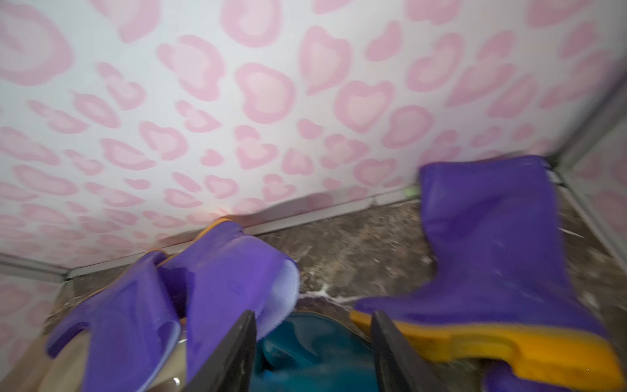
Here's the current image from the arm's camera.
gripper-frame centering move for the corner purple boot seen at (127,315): 12.0in to the left / 9.3in down
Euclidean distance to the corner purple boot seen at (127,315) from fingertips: 16.7in
